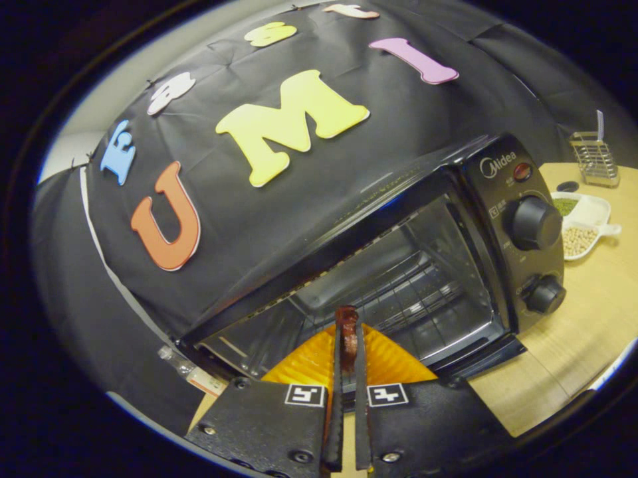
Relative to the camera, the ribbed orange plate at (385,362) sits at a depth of 88 millimetres.
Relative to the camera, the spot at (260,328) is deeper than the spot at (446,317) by 57 millimetres.
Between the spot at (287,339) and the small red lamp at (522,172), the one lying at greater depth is the spot at (287,339).
